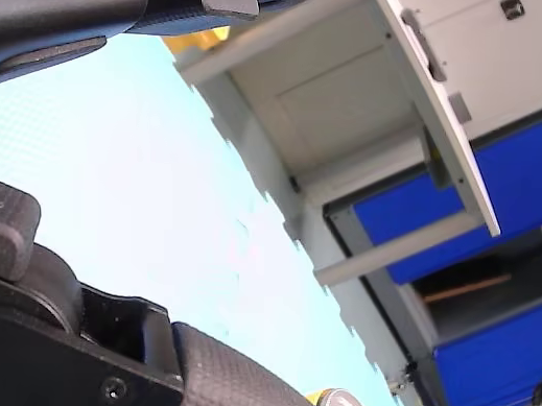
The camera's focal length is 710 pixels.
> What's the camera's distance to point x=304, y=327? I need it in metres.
Around 0.56 m.
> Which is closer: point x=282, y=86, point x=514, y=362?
Point x=282, y=86.
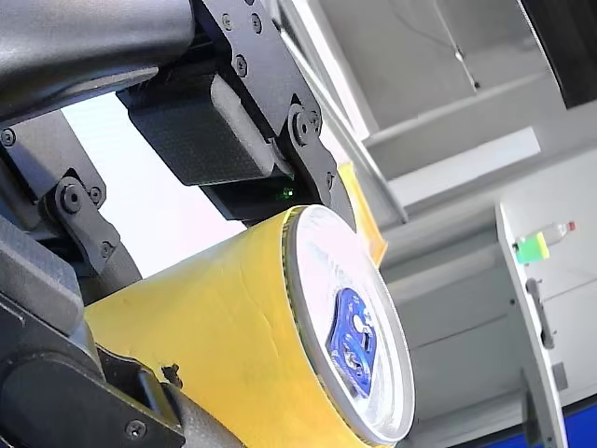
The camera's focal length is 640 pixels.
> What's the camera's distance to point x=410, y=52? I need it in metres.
Around 2.44 m.
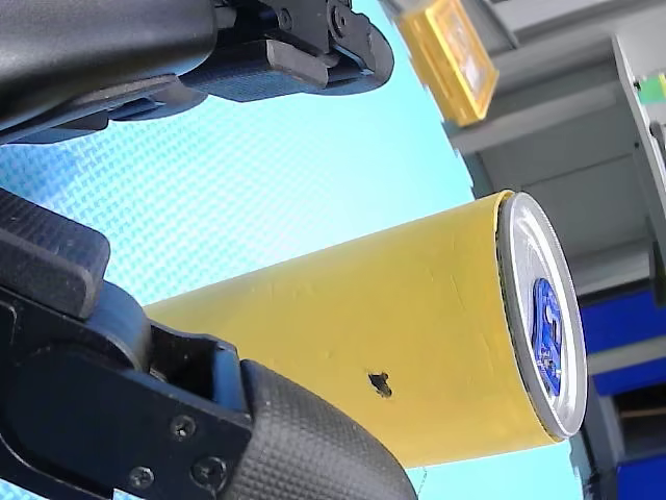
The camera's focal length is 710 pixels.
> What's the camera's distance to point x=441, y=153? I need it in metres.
Around 0.50 m.
